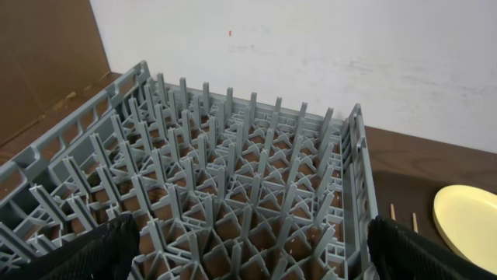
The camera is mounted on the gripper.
**Question:** would 600 mm of forward travel leave the gripper short of the grey dish rack at (232, 179)
**Answer:** No

**Question:** sideways offset the grey dish rack at (232, 179) vs gripper
**Answer:** To be in line with the grey dish rack at (232, 179), the fingertips should slide 32 mm to the left.

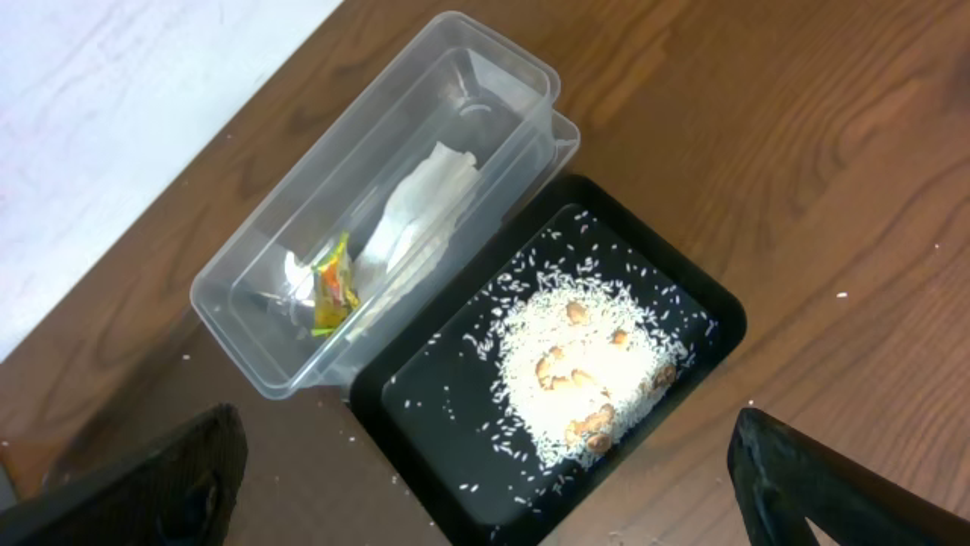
**Question:** would 120 mm of forward travel leave the gripper short of the black tray at (440, 433)
**Answer:** Yes

**Question:** sideways offset the black tray at (440, 433) vs gripper
**Answer:** To be in line with the black tray at (440, 433), the fingertips should slide 35 mm to the left.

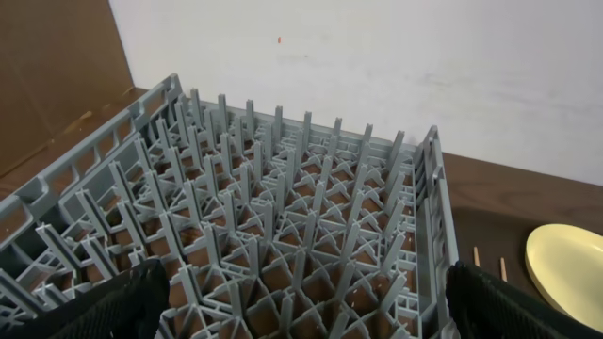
**Question:** would 190 mm of forward travel leave the gripper short of the grey dish rack at (273, 217)
**Answer:** Yes

**Question:** sideways offset the grey dish rack at (273, 217) vs gripper
**Answer:** To be in line with the grey dish rack at (273, 217), the fingertips should slide 41 mm to the left.

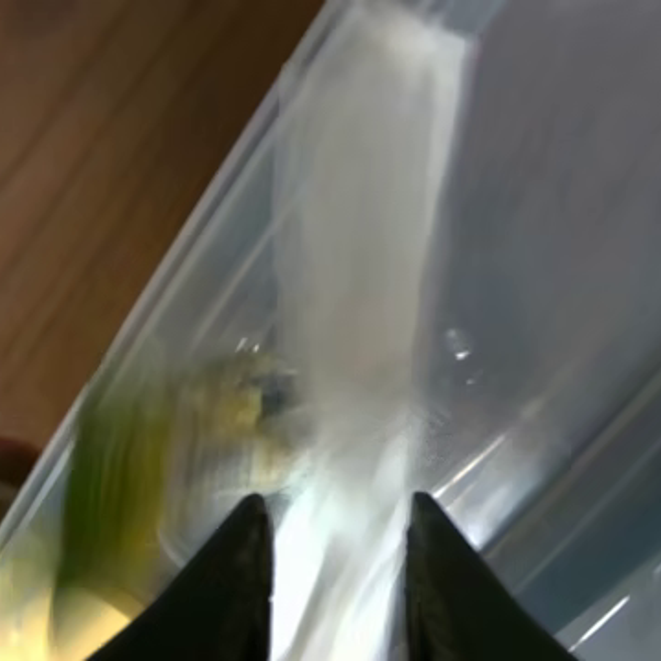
**Question:** would 90 mm of forward travel leave the gripper short of the green-and-yellow printed wrapper at (116, 487)
**Answer:** Yes

**Question:** sideways offset the green-and-yellow printed wrapper at (116, 487) vs gripper
**Answer:** To be in line with the green-and-yellow printed wrapper at (116, 487), the fingertips should slide 86 mm to the left.

